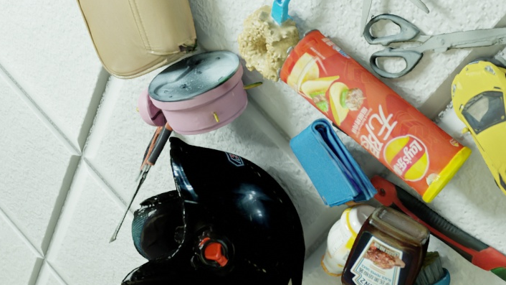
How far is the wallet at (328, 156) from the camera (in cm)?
75.7
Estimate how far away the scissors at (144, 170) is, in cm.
88.4
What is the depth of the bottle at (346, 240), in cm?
80.9
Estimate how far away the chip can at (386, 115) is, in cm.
69.9
